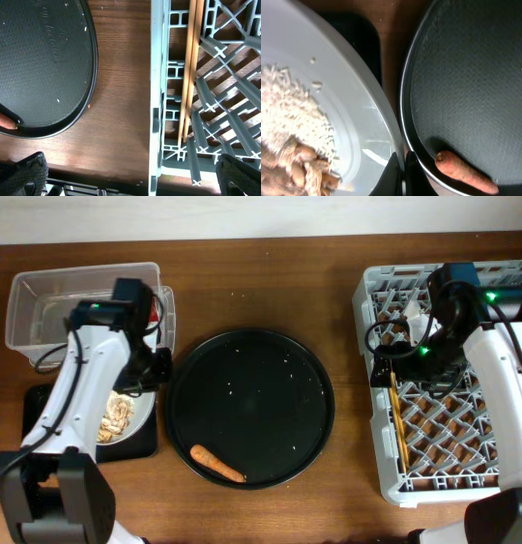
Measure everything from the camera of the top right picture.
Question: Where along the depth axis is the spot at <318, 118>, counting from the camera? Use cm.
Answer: 12 centimeters

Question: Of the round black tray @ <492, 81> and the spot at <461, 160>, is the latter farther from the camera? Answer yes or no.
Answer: yes

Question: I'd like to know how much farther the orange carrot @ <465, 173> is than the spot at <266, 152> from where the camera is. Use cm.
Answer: 10 centimeters

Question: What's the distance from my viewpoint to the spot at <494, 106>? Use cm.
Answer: 21 centimeters

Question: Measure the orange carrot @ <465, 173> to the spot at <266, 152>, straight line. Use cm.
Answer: 22 centimeters

